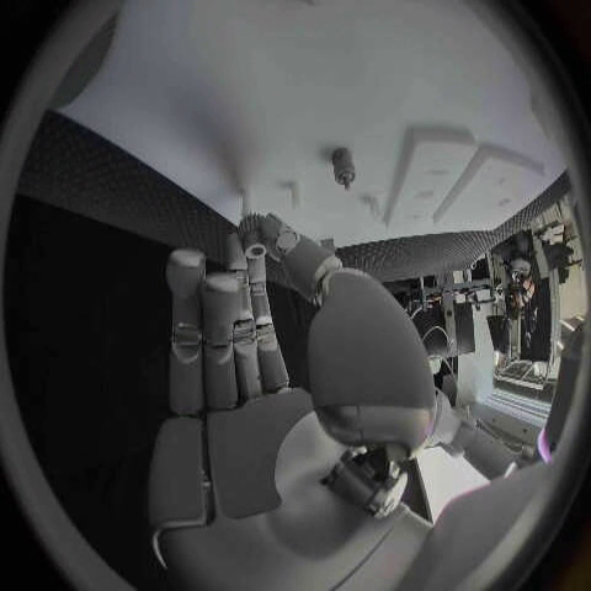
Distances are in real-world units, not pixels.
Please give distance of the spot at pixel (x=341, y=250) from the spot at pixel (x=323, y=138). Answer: 20.3 cm
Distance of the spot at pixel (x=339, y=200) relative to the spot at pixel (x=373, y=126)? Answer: 7.2 cm
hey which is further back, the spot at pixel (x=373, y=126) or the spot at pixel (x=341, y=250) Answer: the spot at pixel (x=341, y=250)
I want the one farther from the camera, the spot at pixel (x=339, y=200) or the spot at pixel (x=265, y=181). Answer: the spot at pixel (x=339, y=200)
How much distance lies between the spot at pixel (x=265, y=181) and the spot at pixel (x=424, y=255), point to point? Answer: 36.2 cm
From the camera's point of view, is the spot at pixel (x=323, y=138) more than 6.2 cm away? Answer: yes
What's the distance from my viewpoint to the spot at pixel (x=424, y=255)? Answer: 29.5 cm
